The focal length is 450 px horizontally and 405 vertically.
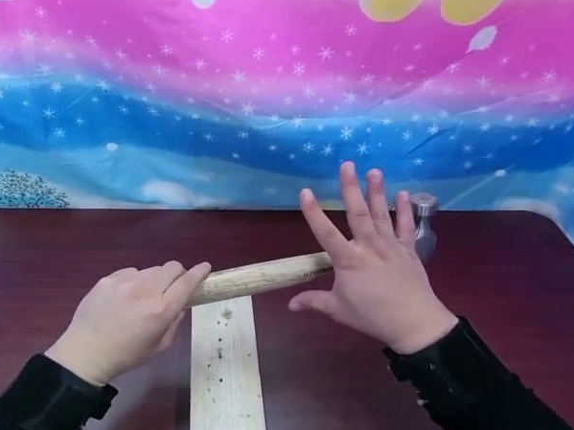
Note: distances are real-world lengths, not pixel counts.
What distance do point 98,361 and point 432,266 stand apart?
65.9cm

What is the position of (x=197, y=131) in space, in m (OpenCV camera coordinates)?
(-0.127, -0.132, 0.627)

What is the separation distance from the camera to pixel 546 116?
2.229 ft

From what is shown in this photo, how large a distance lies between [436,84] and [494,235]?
1.329 ft

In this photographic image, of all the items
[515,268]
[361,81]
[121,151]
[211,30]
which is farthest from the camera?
[515,268]

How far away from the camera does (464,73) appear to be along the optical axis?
62.7 centimetres

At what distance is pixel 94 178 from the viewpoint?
70.1 centimetres

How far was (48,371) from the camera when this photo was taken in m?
0.343

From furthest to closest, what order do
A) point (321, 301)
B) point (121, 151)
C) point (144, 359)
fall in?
point (121, 151)
point (321, 301)
point (144, 359)

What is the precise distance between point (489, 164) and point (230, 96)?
43.2 cm

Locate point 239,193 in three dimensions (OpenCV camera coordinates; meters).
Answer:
(-0.081, -0.040, 0.755)

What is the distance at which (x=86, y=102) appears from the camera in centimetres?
62.1

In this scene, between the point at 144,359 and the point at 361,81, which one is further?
the point at 361,81

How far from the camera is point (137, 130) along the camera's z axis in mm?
657

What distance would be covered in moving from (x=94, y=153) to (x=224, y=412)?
0.448 meters

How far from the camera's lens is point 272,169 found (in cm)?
69.2

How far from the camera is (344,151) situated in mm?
667

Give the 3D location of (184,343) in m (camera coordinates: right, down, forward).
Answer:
(-0.126, 0.175, 0.555)

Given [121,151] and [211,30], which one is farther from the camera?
[121,151]

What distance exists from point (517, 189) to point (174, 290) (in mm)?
667

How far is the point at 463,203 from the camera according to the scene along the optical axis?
0.833m

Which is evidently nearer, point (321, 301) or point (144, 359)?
point (144, 359)

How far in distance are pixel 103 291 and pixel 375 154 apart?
45.1cm
